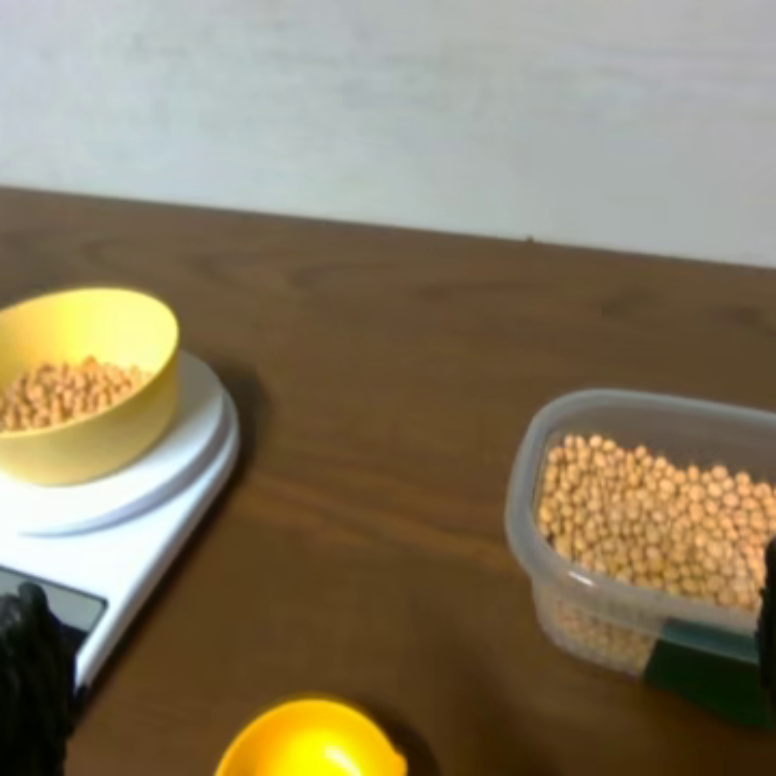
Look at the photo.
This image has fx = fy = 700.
Operator: To get my fingers lined up with the yellow scoop, which way and how far do I move sideways?
Robot: Around 28 millimeters to the left.
Operator: What is the remaining forward travel for the fingers to reach the pale yellow bowl at pixel x=115, y=324?
Robot: Roughly 288 millimeters.
Operator: Horizontal alignment with the pale yellow bowl at pixel x=115, y=324 requires moving which way, left or right?
Robot: left
